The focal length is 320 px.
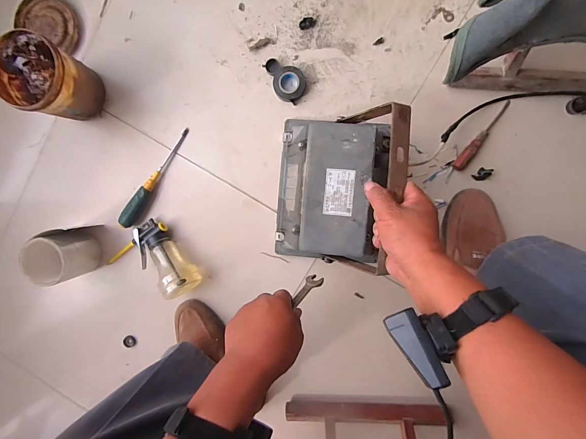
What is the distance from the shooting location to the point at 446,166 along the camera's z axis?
587 mm

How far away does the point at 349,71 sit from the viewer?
22.86 inches

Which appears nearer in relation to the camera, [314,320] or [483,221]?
[483,221]

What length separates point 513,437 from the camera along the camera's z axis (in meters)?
0.243

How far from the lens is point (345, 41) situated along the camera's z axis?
0.578 meters

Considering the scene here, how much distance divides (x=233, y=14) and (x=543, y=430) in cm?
69.2

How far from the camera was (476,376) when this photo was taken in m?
0.273

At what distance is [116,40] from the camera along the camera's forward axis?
0.589m

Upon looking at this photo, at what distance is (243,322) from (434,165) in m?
0.446

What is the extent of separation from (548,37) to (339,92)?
0.294 meters

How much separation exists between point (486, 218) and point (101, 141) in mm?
730

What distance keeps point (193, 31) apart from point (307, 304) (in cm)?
57.2

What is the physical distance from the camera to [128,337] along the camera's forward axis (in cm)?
66.5

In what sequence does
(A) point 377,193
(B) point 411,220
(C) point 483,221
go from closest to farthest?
(B) point 411,220, (A) point 377,193, (C) point 483,221

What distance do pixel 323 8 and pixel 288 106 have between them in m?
0.181

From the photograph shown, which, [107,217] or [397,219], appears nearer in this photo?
[397,219]

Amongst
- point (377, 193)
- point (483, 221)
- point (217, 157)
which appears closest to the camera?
point (377, 193)

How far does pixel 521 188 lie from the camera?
58.5 centimetres

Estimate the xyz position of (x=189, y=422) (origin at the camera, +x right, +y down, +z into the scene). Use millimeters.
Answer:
(-90, 175, 268)

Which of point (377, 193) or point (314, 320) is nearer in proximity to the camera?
point (377, 193)

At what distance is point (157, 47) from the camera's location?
0.593 metres

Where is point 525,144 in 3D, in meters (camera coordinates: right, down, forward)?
(0.407, -0.132, 0.574)

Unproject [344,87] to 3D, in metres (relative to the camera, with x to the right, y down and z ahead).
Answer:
(0.092, -0.242, 0.585)
